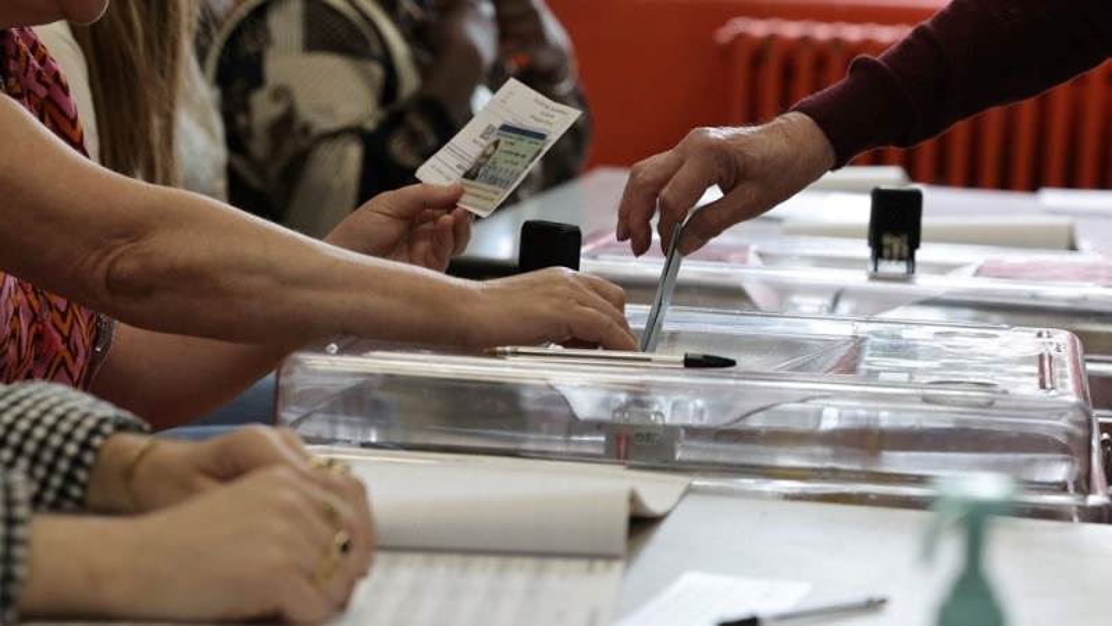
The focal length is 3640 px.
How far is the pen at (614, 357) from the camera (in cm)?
244.2
